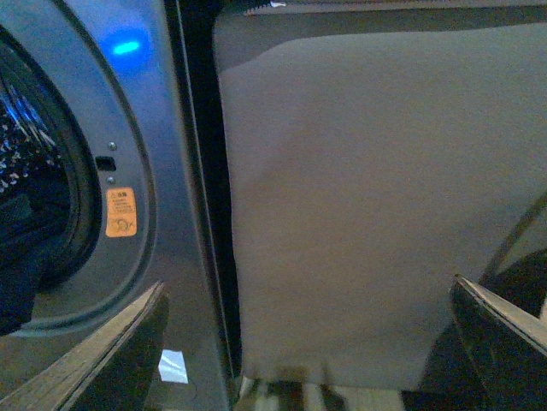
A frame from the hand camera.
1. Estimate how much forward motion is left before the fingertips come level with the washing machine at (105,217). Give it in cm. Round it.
20 cm.
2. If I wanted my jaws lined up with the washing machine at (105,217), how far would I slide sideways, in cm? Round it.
17 cm to the left.
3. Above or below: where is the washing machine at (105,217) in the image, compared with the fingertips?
Above.
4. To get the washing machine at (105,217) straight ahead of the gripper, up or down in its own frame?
Down.
